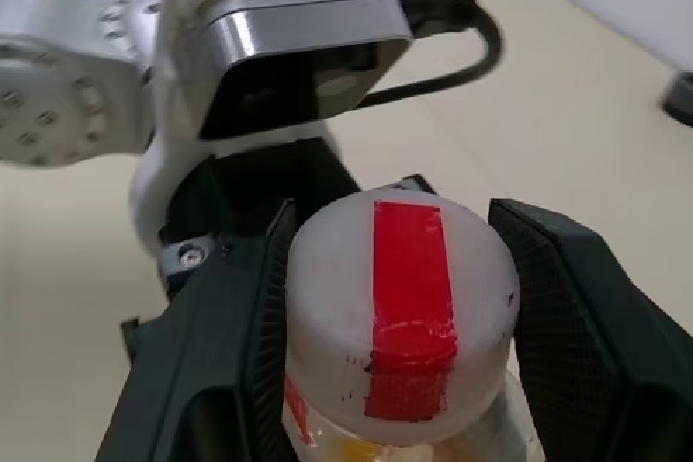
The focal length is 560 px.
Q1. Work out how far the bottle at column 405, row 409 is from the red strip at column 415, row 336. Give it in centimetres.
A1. Approximately 1.3 centimetres

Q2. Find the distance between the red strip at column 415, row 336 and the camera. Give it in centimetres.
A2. Approximately 7.7 centimetres

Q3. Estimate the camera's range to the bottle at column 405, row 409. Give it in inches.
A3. Approximately 3.2 inches

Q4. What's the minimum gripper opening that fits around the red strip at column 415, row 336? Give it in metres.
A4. Approximately 0.011 metres

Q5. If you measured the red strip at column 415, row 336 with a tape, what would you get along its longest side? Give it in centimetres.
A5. Approximately 3.3 centimetres

